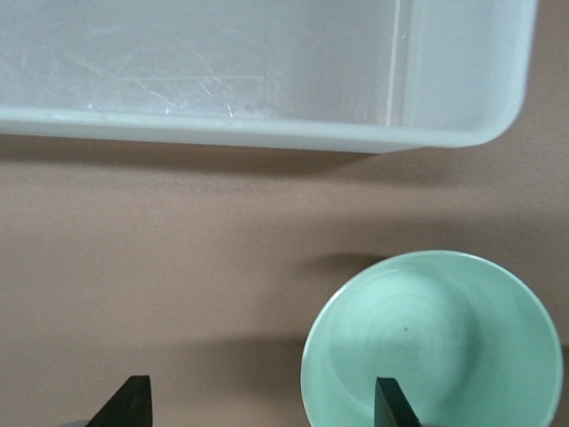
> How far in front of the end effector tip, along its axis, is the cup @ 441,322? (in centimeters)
6.3
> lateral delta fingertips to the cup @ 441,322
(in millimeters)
right by 97
